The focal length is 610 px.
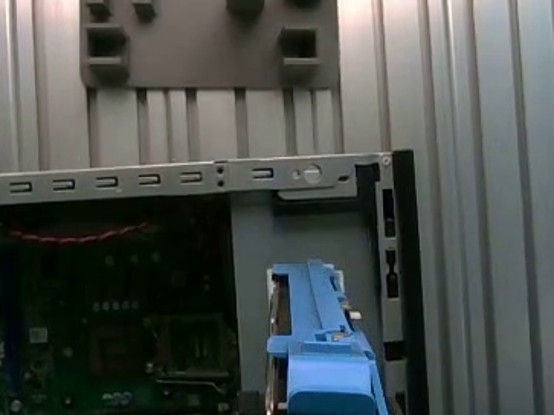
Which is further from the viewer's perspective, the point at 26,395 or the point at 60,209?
the point at 26,395

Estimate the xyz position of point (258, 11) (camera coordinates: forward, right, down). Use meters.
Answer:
(0.488, -0.015, -0.160)

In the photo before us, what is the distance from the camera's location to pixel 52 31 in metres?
0.485

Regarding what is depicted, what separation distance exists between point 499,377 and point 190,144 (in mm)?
327

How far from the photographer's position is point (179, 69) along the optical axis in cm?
48.5

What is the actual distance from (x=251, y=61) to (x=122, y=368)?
10.33 inches

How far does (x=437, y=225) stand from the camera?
0.510 m

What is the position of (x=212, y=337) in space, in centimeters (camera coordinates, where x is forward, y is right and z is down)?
(46.6, -4.9, 9.9)

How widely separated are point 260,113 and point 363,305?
0.214 metres

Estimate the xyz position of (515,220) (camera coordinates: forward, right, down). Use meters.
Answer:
(0.515, 0.204, 0.011)

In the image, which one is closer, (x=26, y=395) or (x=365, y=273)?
(x=365, y=273)

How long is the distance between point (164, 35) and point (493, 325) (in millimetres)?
366

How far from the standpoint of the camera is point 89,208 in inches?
13.29

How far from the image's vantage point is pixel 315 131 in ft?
1.646

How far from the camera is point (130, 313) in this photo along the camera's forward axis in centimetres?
46.9

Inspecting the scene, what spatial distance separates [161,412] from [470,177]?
1.040 feet

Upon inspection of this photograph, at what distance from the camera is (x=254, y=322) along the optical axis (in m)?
0.338

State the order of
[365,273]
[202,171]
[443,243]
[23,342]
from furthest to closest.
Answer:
[443,243]
[23,342]
[365,273]
[202,171]

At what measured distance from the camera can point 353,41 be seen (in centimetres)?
50.4

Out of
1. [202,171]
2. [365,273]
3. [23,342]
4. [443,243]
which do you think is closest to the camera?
[202,171]

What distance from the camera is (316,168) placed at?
0.327 meters

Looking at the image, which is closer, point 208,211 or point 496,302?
point 208,211

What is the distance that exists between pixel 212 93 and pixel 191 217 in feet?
0.341
